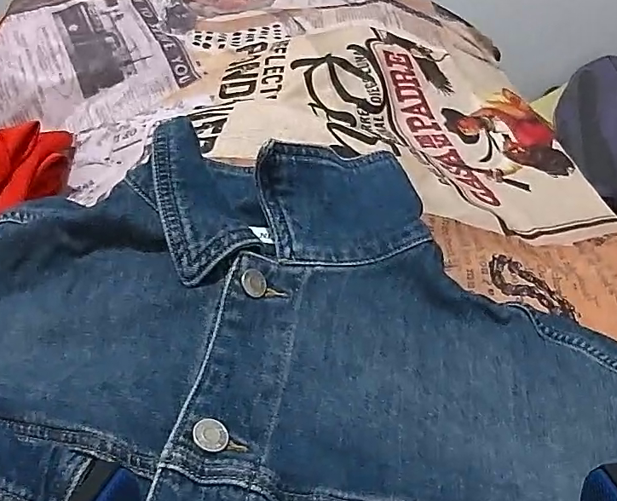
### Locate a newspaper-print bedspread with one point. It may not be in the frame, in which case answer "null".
(x=373, y=84)

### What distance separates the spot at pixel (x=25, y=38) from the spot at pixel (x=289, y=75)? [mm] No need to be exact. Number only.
352

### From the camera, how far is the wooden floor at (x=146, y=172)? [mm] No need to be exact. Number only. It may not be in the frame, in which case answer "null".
null

